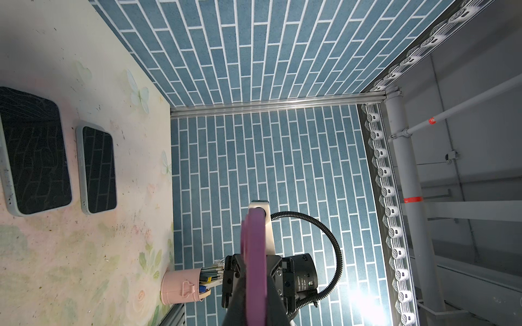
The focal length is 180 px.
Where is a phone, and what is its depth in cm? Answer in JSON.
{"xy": [93, 138], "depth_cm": 33.5}
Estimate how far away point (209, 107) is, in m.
0.79
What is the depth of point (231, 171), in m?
0.78
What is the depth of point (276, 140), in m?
0.80
